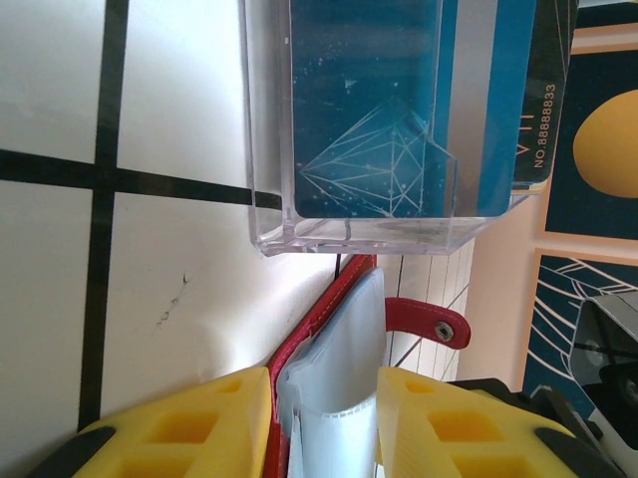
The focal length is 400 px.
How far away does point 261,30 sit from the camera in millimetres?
91

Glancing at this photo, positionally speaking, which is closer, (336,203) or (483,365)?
(336,203)

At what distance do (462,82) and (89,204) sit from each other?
0.081 meters

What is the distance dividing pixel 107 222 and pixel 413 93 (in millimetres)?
70

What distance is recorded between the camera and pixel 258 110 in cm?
9.5

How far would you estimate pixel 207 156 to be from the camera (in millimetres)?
83

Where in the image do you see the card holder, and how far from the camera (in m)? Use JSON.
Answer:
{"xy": [334, 339], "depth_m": 0.140}

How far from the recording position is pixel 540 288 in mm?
696

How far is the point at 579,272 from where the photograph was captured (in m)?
0.673

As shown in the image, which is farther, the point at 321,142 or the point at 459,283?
the point at 459,283

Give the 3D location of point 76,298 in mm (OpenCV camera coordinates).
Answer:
(-38, 9, 61)

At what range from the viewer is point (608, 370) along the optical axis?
0.144 meters

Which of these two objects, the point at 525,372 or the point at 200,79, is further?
the point at 525,372

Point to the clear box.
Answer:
(267, 129)

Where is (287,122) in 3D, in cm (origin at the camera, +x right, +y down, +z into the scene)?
(-0.7, -2.8, 9.4)

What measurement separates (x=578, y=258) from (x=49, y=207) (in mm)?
789

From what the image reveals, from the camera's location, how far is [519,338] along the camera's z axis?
708 millimetres

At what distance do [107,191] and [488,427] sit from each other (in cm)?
7.5

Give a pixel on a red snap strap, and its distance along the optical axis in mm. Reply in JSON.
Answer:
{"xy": [424, 321], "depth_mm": 189}

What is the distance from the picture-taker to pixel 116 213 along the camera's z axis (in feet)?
0.214
